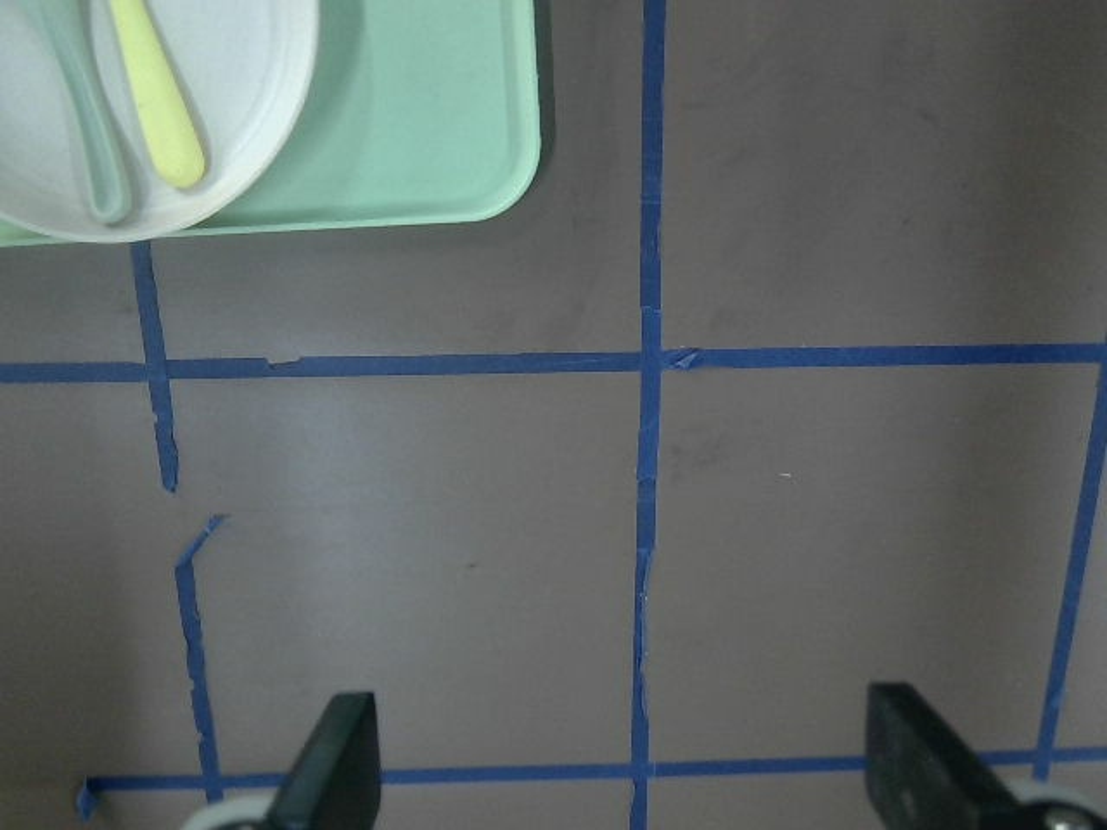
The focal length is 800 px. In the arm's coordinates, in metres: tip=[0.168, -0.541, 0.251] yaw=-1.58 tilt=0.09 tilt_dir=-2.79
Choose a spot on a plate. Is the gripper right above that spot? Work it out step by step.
Plate: at (244, 52)
Going straight down, the gripper lands at: (568, 440)
Gap right in the picture ≈ -0.140 m
Gap up in the picture ≈ 0.183 m
Picture right, in the arm's axes = (cos(yaw), sin(yaw)) = (cos(-1.58), sin(-1.58)) = (-0.009, -1.000)
Picture up, in the arm's axes = (-sin(yaw), cos(yaw)) = (1.000, -0.009)
Move = gap right × picture right + gap up × picture up = -0.140 × (-0.009, -1.000) + 0.183 × (1.000, -0.009) = (0.184, 0.138) m
New position = tip + move = (0.168, -0.541) + (0.184, 0.138) = (0.352, -0.403) m
Distance to move = √(0.184² + 0.138²) = 0.230 m
Lined up (within 0.02 m)? 0.230 ≥ 0.02, so no
